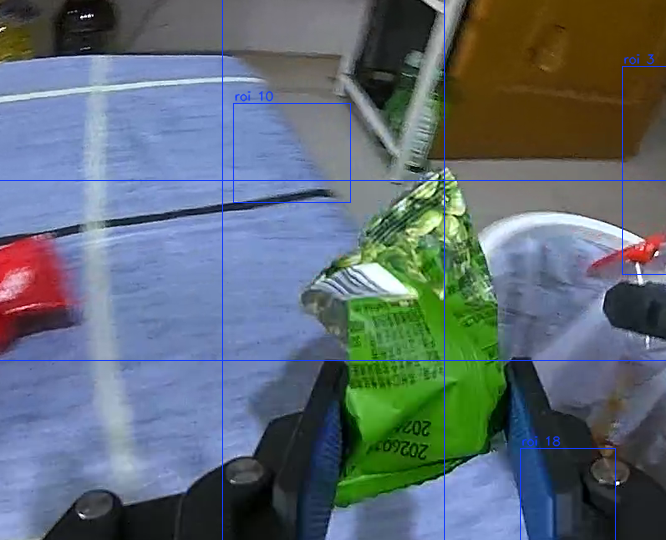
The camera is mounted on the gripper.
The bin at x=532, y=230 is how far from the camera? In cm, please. 35.1
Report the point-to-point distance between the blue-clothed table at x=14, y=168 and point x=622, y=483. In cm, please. 32.4
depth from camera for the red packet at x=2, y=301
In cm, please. 18.0
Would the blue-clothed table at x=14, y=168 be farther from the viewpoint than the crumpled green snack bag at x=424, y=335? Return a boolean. True
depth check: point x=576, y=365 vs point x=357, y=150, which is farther point x=357, y=150
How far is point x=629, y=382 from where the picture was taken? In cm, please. 38.3
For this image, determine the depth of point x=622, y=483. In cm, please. 6.7
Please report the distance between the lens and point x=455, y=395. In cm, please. 10.4
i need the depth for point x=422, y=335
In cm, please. 10.9
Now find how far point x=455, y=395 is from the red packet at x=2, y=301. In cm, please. 18.1
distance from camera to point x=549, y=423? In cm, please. 8.7
